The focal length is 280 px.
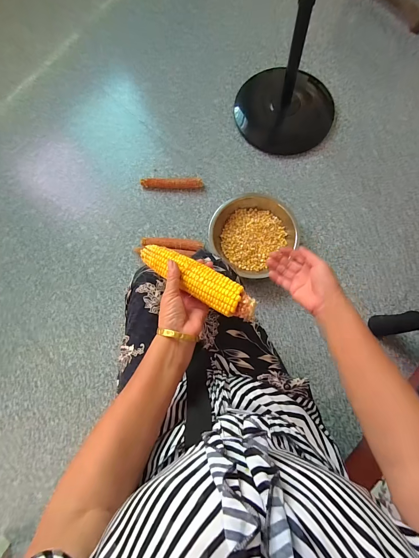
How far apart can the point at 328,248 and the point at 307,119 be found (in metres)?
0.67

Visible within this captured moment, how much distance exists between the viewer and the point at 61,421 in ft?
2.72

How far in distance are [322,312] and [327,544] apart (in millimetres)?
274

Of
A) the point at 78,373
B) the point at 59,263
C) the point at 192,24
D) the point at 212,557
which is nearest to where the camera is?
the point at 212,557

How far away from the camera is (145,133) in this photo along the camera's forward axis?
106.5 cm

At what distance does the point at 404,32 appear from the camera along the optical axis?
3.719 ft

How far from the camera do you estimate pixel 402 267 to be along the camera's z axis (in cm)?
91.7

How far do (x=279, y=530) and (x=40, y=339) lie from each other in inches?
36.93

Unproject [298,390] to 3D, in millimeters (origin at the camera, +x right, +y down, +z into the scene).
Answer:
(137, 172, 423)

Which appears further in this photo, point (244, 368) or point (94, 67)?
point (94, 67)

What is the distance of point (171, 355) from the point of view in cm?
36.2

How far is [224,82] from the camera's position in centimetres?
110.7

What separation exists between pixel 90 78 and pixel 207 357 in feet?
4.19

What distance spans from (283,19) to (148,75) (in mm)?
634

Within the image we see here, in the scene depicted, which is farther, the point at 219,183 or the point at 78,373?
the point at 219,183

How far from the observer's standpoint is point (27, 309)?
0.91 metres

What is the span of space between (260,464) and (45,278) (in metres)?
0.94

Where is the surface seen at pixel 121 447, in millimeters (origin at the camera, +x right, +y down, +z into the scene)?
(-96, 182, 298)

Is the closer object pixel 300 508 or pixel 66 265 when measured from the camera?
pixel 300 508

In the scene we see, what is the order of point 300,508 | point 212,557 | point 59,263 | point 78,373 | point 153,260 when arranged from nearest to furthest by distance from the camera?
1. point 212,557
2. point 300,508
3. point 153,260
4. point 78,373
5. point 59,263

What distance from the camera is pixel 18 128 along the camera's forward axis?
1103mm

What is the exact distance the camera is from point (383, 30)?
113.9 cm

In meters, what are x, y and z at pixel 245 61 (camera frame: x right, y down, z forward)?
(0.146, -0.893, 1.130)
